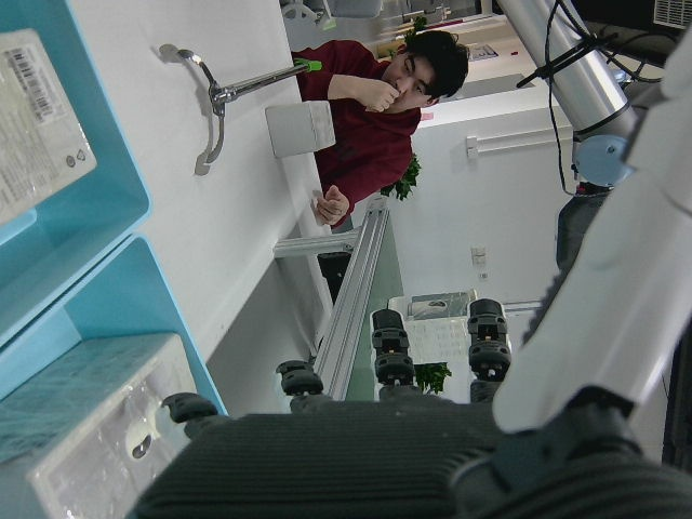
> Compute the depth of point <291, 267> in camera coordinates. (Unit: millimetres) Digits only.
1019
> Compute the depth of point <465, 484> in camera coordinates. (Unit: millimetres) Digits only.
86
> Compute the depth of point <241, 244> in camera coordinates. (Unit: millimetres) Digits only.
822
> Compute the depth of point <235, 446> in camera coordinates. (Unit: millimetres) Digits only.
92
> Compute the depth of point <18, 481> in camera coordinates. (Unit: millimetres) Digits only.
293
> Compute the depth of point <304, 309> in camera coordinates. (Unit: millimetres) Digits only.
1071
